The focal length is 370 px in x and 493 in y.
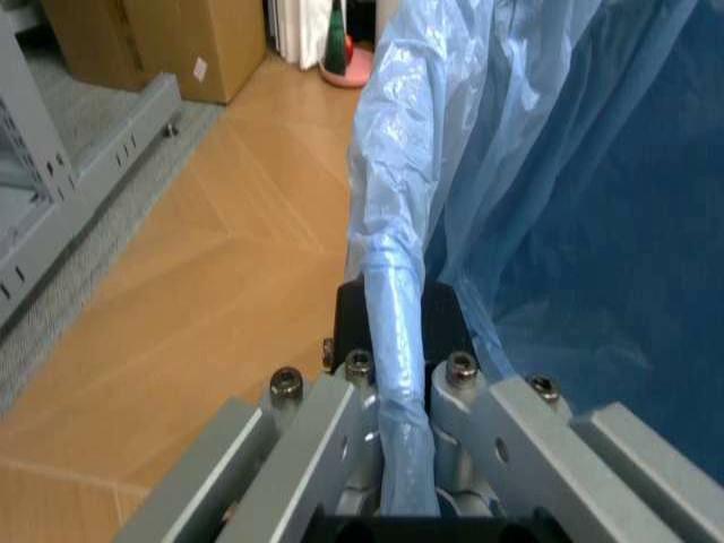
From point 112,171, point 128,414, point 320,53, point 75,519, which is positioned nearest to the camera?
point 75,519

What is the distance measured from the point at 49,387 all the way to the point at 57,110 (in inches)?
28.74

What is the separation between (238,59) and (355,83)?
1.171ft

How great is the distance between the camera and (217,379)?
547 mm

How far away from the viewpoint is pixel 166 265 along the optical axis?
2.217 ft

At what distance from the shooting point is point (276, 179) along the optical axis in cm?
85.2

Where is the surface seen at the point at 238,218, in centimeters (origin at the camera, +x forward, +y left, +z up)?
(76.3, 25.9, 8.3)

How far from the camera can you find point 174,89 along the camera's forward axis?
36.66 inches

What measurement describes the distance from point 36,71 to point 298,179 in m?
0.902

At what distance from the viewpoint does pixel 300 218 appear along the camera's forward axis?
77.4 cm

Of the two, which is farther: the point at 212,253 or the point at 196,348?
the point at 212,253

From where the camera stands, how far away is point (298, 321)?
2.024 ft

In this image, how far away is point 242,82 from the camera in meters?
1.112

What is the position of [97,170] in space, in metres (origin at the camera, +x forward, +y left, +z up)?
(0.703, 0.517, 0.149)

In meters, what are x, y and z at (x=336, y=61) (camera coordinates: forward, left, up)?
(1.142, 0.076, 0.497)

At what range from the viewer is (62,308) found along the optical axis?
0.604 m

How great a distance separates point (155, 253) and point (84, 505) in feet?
1.159

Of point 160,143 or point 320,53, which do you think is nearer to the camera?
point 160,143

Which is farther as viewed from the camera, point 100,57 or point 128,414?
point 100,57

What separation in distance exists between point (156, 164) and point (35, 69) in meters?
0.610

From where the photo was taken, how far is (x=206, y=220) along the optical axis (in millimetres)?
754

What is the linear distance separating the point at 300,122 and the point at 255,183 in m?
0.251

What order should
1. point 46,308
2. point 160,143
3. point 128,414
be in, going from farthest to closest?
point 160,143 → point 46,308 → point 128,414
